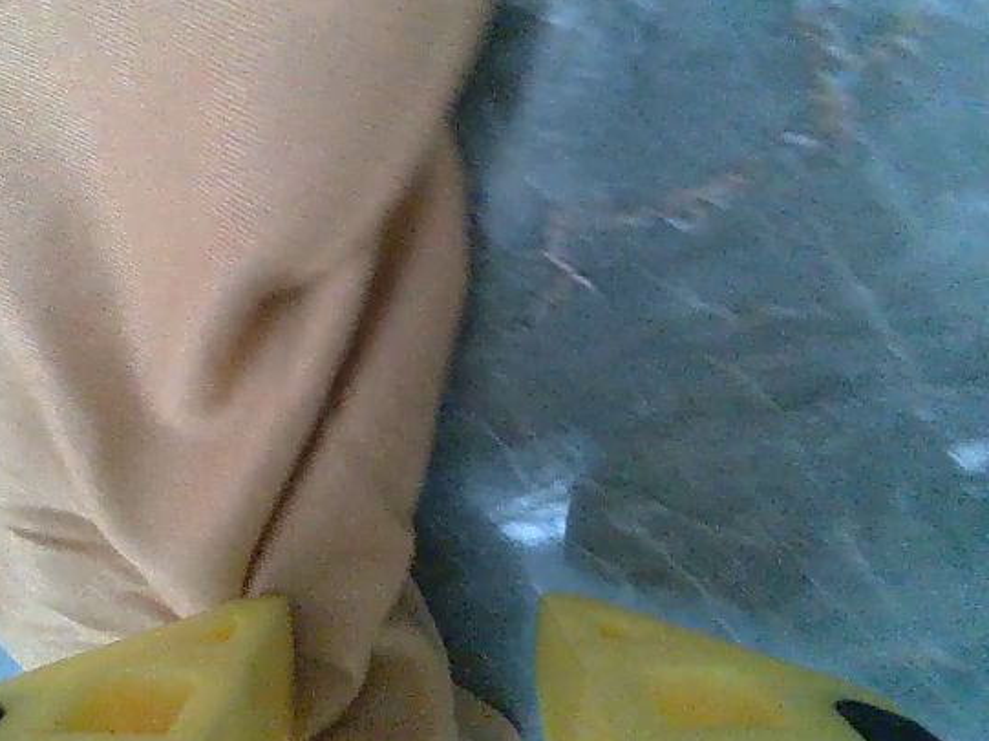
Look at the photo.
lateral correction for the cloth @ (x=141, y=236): left
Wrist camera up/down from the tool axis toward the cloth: up
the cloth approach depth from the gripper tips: 0.016m
